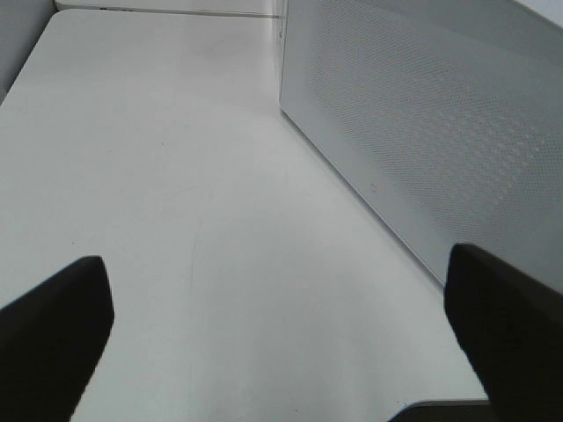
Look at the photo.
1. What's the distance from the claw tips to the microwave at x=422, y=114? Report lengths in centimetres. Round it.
26 centimeters
